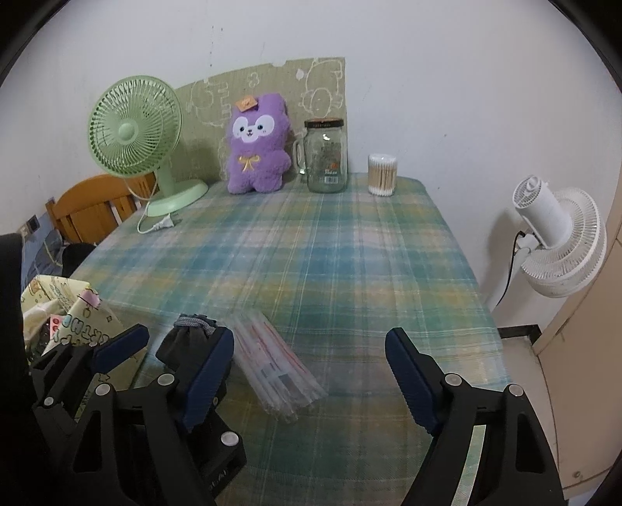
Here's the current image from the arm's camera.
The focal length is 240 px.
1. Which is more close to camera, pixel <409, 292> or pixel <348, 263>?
pixel <409, 292>
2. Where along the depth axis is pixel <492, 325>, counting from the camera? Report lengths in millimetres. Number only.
189
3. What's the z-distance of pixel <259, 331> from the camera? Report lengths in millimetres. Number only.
191
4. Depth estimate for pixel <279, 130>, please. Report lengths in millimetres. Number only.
419
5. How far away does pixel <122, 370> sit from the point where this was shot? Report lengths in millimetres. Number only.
156
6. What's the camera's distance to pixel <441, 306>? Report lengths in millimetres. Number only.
217
